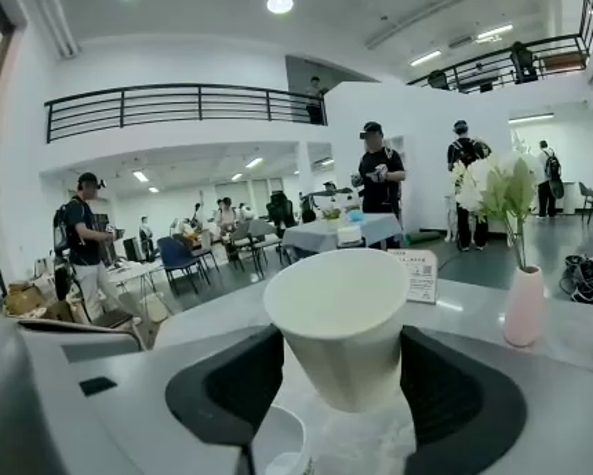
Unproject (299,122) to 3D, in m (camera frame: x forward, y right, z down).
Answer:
(4.473, 0.003, -2.664)

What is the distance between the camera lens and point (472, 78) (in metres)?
2.757

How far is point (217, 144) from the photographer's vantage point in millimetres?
3773

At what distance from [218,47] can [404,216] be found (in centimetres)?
524.6

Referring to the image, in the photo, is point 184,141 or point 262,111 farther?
point 262,111

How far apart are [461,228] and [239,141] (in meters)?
4.147

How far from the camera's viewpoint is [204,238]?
3.945 m

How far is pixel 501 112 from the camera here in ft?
6.027

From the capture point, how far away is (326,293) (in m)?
0.086

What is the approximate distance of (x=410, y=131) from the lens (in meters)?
2.990

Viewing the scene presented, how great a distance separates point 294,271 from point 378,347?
0.051m

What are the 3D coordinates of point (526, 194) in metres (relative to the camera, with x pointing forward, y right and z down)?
(0.163, 0.288, -0.054)

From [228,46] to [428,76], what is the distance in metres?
4.694

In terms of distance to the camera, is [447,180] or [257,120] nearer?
[447,180]

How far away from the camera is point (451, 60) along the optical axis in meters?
3.208

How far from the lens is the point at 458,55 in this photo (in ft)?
9.932

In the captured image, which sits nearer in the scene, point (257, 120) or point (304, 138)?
point (257, 120)
